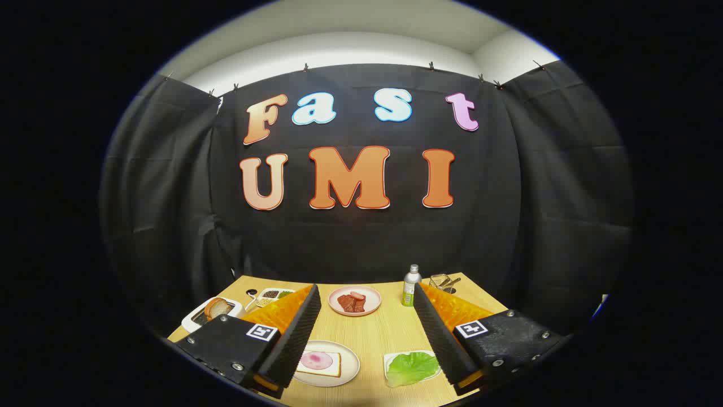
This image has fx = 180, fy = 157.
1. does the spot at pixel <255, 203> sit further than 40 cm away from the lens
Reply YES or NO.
YES
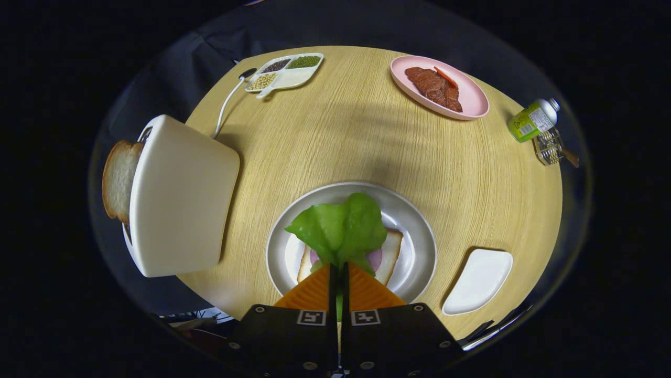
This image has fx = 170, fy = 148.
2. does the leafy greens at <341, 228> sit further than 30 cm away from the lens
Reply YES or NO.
NO
